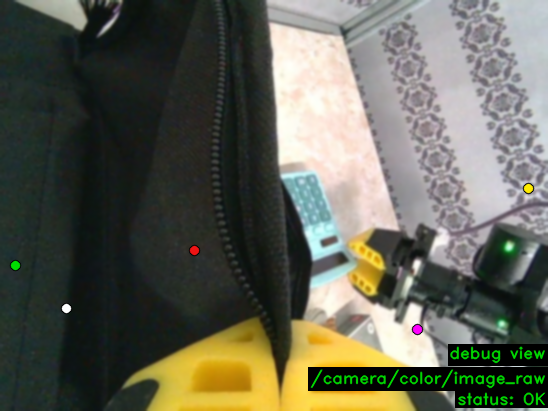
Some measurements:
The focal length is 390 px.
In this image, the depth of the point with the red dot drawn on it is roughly 11 centimeters.
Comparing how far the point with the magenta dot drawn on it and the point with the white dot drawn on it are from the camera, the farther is the point with the magenta dot drawn on it.
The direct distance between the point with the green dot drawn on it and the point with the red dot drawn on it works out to 16 centimeters.
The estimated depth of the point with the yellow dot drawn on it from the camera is 62 centimeters.
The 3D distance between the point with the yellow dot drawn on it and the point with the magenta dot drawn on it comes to 30 centimeters.
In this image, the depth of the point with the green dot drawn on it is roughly 21 centimeters.
